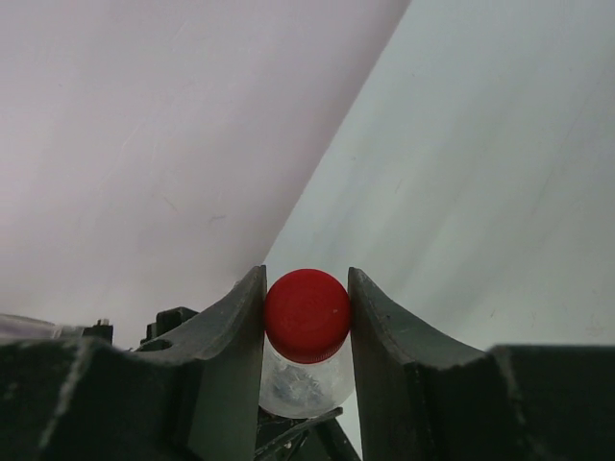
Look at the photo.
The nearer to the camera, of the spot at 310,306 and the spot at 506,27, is the spot at 310,306.
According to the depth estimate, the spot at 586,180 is 36 centimetres from the camera.
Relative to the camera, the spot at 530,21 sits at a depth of 48 centimetres.
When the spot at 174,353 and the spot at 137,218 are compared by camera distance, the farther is the spot at 137,218.
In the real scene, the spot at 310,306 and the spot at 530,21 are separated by 55 centimetres, point to point.
